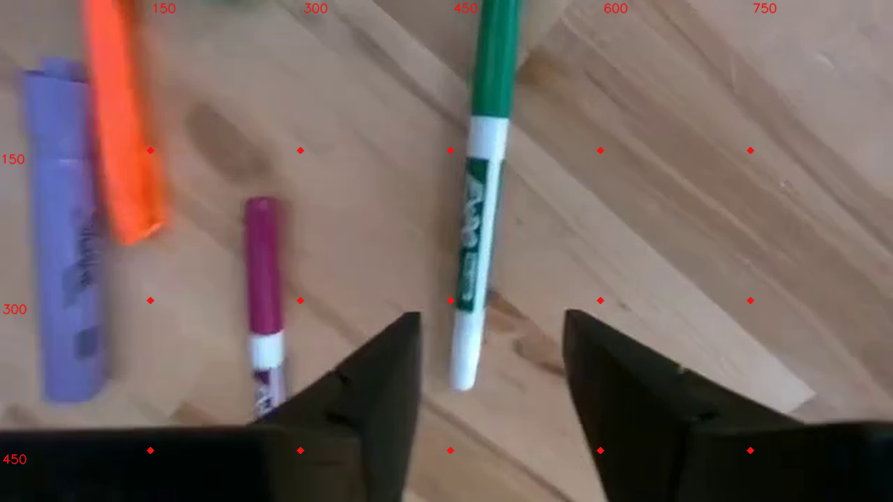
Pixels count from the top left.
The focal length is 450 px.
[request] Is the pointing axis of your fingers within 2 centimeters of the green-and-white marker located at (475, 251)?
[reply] yep
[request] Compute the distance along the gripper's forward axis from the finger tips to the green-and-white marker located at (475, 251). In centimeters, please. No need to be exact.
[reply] 3 centimeters
